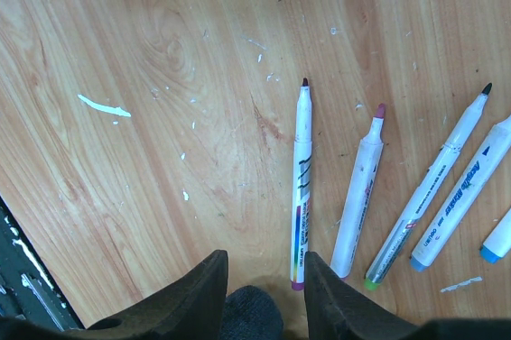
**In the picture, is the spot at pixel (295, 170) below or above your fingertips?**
In the picture, the spot at pixel (295, 170) is above the fingertips.

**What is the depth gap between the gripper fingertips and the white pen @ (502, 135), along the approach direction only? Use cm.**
About 6.4 cm, forward only.

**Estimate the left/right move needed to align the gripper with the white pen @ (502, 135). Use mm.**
From here, 120 mm right.

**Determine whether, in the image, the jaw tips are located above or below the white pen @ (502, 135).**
In the image, the jaw tips are below the white pen @ (502, 135).

